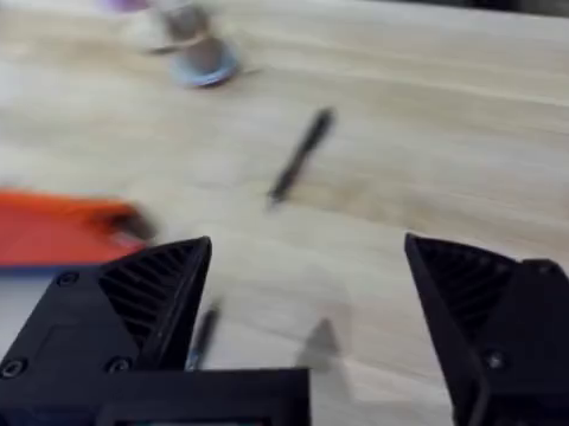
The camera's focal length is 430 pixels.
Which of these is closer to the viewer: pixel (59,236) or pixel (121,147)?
pixel (59,236)
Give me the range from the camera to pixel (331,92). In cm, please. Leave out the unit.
51.5
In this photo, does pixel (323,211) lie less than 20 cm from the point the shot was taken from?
No
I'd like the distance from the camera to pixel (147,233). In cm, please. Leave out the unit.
47.7
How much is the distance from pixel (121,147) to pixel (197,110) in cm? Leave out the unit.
10.1
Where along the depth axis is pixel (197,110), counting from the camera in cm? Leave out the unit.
53.5
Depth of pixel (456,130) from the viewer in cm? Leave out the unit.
46.8
